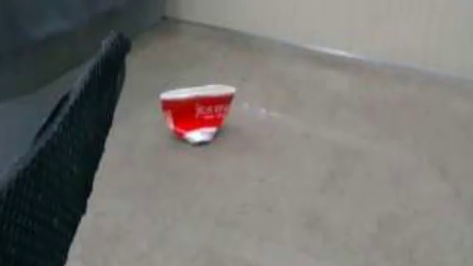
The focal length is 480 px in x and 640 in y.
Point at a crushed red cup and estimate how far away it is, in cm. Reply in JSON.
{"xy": [197, 109], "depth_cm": 101.2}
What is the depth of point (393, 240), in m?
0.799
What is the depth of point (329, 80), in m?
1.352
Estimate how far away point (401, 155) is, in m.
1.043
